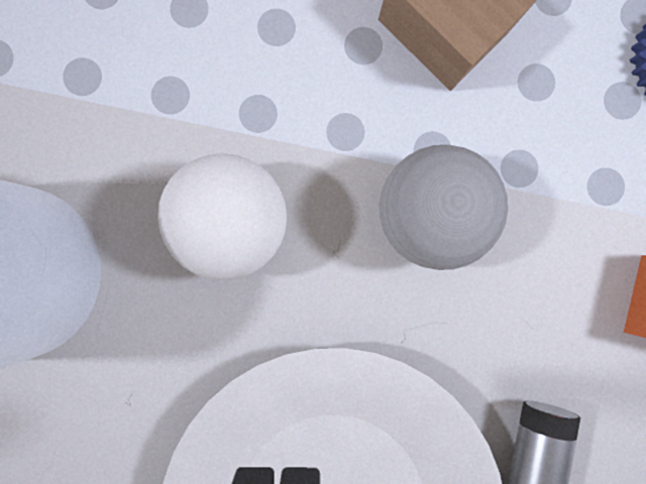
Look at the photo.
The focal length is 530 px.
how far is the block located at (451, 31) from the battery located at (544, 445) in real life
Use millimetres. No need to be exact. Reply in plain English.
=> approx 192 millimeters
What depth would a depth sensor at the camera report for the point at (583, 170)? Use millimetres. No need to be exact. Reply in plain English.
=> It's 273 millimeters away.
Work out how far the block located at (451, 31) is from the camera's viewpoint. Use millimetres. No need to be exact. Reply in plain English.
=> 236 millimeters, roughly.
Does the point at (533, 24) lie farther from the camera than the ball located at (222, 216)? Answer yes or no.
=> Yes
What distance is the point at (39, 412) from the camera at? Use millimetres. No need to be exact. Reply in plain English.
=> 264 millimeters from the camera.
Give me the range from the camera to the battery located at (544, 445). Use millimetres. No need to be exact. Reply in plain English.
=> About 243 millimeters.
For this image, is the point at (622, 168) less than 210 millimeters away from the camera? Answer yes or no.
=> No
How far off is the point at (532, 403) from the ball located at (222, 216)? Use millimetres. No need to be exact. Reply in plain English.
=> That's roughly 174 millimeters.
